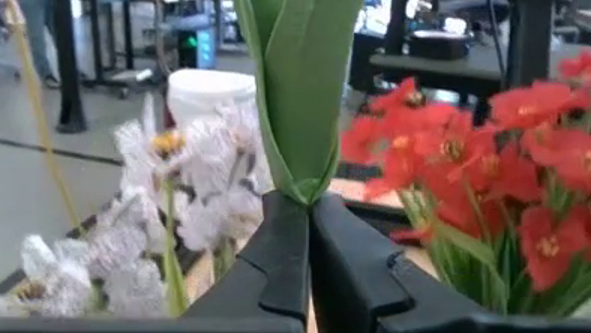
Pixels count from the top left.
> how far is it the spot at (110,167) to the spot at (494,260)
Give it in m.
About 2.928 m
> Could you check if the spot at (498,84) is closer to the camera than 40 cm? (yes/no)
No
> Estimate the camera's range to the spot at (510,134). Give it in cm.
About 20.7 cm
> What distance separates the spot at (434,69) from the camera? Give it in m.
About 1.114 m
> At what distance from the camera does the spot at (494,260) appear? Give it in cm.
About 21.6 cm
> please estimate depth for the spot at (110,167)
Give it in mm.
About 2882 mm
